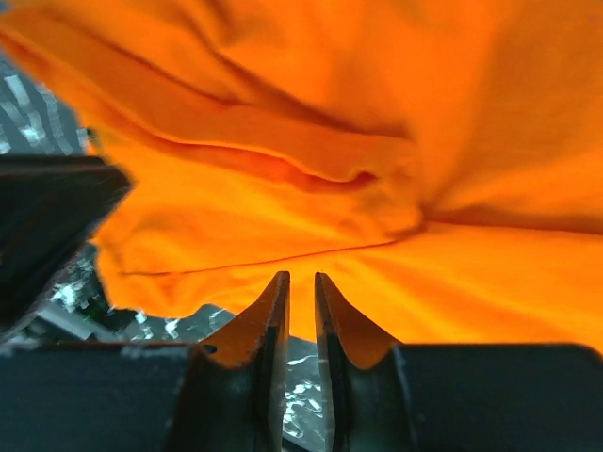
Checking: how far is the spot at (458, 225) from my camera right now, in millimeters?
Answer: Around 151 mm.
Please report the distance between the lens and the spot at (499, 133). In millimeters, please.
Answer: It's about 129 mm away.
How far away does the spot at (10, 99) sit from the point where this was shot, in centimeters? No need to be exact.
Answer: It's about 23 cm away.
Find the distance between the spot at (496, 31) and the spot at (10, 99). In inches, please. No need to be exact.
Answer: The distance is about 11 in.
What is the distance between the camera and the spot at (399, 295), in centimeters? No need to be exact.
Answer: Looks like 19 cm.
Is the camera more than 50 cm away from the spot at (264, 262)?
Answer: no
